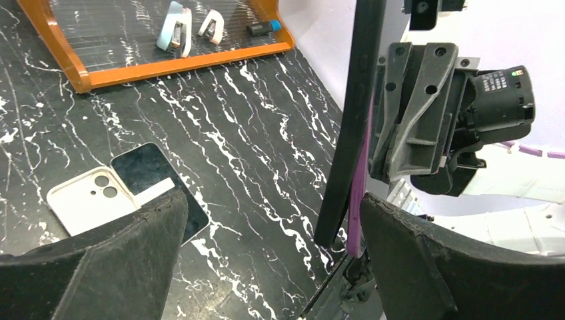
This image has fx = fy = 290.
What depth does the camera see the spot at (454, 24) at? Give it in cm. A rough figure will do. Its depth is about 58 centimeters.
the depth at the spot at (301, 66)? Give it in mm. 743 millimeters from the camera.
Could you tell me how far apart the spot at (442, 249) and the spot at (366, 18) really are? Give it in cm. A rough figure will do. About 9 centimeters, straight-line.
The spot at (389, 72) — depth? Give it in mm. I'd say 225 millimeters.
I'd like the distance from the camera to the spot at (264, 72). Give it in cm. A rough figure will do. That's 64 centimeters.
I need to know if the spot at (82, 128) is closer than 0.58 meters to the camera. Yes.
